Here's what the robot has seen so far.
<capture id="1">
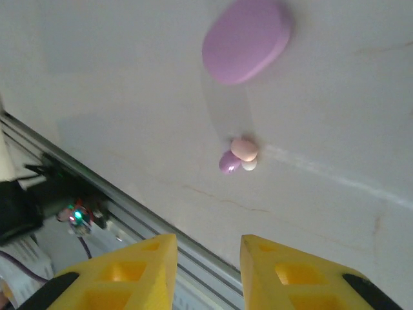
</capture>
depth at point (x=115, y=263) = 2.8 inches.
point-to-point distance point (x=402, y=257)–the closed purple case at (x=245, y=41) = 6.6 inches.
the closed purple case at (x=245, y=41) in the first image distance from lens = 5.9 inches.
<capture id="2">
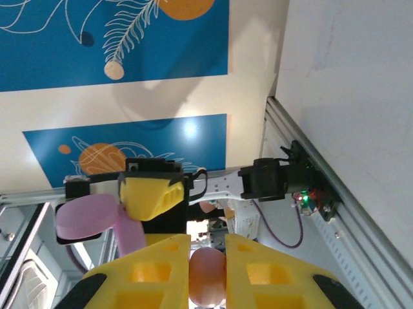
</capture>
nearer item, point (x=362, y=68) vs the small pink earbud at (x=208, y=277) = The small pink earbud at (x=208, y=277).
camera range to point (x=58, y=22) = 23.1 inches.
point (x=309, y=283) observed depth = 2.3 inches.
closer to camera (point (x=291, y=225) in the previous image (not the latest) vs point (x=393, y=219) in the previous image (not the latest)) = Point (x=393, y=219) in the previous image (not the latest).
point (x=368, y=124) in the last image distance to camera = 14.5 inches.
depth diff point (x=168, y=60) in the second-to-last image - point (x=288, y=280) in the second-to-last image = 6.0 inches.
